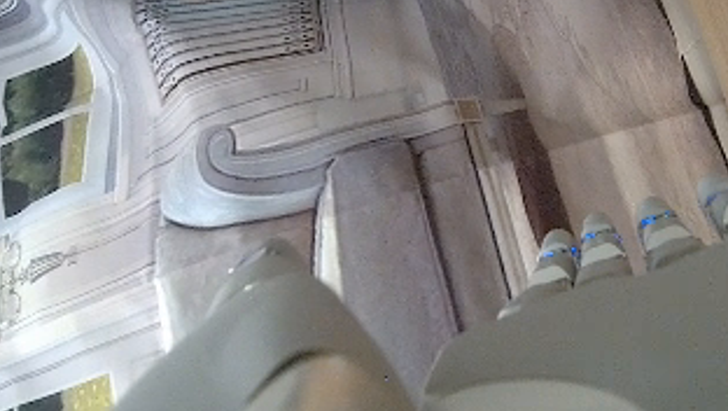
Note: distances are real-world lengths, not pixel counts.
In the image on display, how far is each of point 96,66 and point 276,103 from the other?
269mm

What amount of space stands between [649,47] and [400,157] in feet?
0.90

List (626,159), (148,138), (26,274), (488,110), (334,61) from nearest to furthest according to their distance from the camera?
(626,159) < (488,110) < (334,61) < (148,138) < (26,274)

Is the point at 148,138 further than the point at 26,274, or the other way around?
the point at 26,274

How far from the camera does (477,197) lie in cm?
45.3

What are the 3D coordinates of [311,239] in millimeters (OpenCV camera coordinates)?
(-40, 26, 489)

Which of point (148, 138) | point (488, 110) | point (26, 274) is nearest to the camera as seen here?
point (488, 110)

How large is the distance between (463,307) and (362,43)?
0.27 metres

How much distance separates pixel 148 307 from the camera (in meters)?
0.56

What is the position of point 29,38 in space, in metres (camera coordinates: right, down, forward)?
(-0.392, -0.193, 0.755)

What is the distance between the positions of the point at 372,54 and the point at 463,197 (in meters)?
0.18

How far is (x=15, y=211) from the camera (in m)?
0.71

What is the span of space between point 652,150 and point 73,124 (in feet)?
2.08

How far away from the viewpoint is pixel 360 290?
467 millimetres

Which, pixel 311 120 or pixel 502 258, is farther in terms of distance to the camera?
pixel 311 120

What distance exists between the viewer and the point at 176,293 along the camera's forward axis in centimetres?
53.7

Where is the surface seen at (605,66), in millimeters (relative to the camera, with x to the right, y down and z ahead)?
(241, -128, 472)

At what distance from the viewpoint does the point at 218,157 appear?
0.54 m

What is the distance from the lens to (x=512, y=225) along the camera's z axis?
441 millimetres

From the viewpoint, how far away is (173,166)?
0.58m

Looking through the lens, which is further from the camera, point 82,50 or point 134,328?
point 82,50

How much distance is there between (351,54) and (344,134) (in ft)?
0.29

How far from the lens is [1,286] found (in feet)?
2.26
